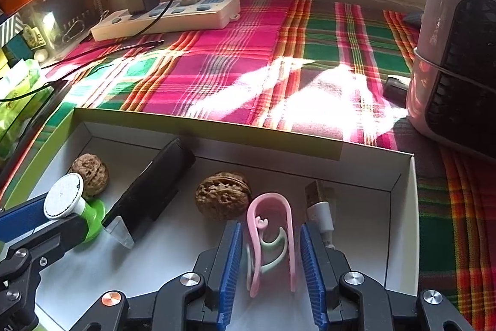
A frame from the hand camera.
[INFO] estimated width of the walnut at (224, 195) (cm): 2.9
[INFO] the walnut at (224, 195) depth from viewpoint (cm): 12.6
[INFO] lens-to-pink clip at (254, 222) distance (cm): 12.3
